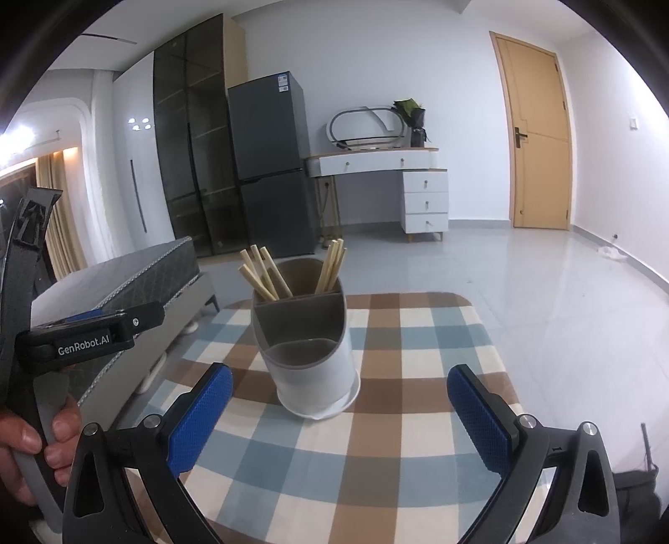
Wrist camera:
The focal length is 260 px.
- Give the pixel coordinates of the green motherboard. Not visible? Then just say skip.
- skip
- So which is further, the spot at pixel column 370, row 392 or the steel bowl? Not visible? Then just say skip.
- skip
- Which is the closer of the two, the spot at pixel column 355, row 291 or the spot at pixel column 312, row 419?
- the spot at pixel column 312, row 419
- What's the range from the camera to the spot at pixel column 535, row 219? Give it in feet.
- ~6.8 feet
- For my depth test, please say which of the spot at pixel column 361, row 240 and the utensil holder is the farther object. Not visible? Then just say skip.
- the spot at pixel column 361, row 240
